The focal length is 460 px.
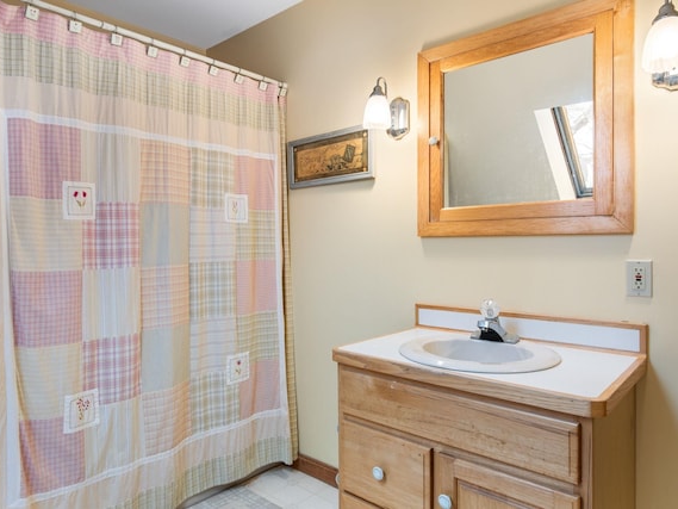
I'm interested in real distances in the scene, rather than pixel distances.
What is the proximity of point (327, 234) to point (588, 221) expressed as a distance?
3.74 feet

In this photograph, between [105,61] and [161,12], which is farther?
[161,12]

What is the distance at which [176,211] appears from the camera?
195 cm

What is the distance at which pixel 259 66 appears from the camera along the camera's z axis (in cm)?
255

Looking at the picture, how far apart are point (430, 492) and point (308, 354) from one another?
116 centimetres

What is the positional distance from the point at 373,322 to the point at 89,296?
3.83 feet

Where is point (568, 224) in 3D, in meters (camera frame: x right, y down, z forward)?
(0.75, -0.10, 1.52)

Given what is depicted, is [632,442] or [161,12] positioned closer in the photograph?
[632,442]

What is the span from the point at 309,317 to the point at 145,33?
6.12 feet

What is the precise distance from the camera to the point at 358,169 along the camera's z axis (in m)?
2.07

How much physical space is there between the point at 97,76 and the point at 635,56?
185 centimetres

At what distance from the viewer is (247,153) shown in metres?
2.23

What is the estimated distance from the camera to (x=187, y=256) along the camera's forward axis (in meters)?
1.99

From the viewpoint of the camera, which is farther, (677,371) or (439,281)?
(439,281)

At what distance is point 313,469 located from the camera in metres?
2.32

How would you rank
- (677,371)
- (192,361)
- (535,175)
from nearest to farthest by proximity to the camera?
1. (677,371)
2. (535,175)
3. (192,361)

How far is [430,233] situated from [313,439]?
1243 mm

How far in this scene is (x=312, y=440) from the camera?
234 cm

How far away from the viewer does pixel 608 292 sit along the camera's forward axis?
1468 millimetres

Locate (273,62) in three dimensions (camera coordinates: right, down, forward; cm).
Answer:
(-36, -104, 247)

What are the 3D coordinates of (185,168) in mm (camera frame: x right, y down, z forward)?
(-672, -375, 1982)

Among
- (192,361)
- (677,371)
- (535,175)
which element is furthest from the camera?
(192,361)

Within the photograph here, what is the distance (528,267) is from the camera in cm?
162
